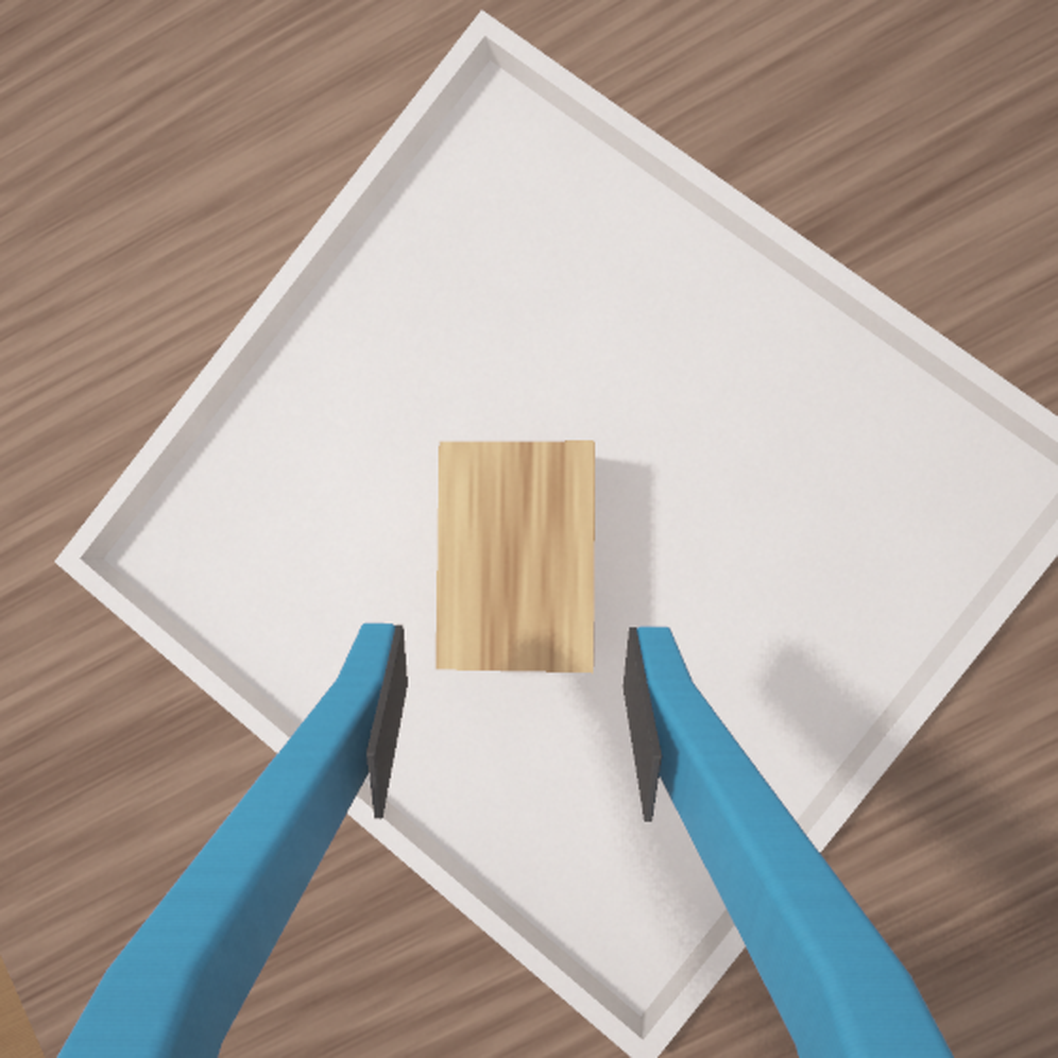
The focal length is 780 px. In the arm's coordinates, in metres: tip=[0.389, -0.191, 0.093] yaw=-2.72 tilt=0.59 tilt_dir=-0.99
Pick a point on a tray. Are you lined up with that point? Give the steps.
Tray: pixel (722, 509)
Where the gripper would land: (532, 638)
Error right in the picture: about 0.060 m
Error up in the picture: about 0.041 m
Picture right, in the arm's axes = (cos(yaw), sin(yaw)) = (cos(-2.72), sin(-2.72)) = (-0.912, -0.409)
Picture up, in the arm's axes = (-sin(yaw), cos(yaw)) = (0.409, -0.912)
Move = error right * picture right + error up * picture up = 0.060 * (-0.912, -0.409) + 0.041 * (0.409, -0.912) = (-0.038, -0.062) m
Target = tip + move = (0.389, -0.191) + (-0.038, -0.062) = (0.351, -0.253) m
Distance to move = sqrt((-0.038)^2 + (-0.062)^2) = 0.073 m
Lined up (within 0.02 m)? 0.073 >= 0.02, so no
